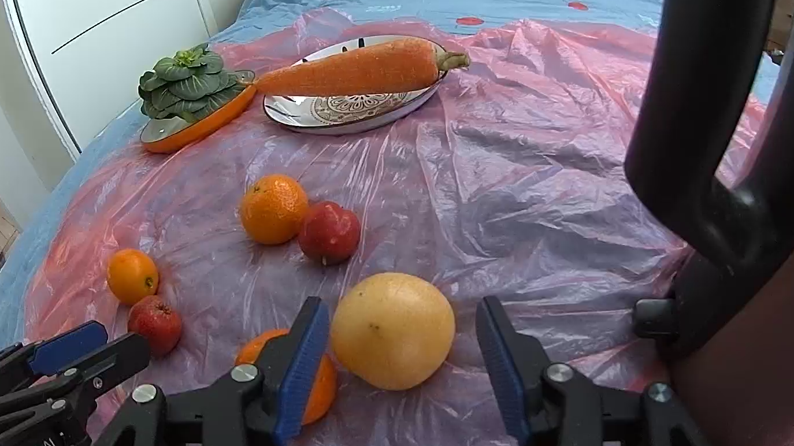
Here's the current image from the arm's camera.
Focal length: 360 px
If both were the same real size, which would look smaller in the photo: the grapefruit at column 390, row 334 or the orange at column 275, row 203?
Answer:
The orange
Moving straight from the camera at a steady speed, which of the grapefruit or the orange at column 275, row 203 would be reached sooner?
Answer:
The grapefruit
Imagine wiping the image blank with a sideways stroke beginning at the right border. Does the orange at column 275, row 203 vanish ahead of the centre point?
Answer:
No
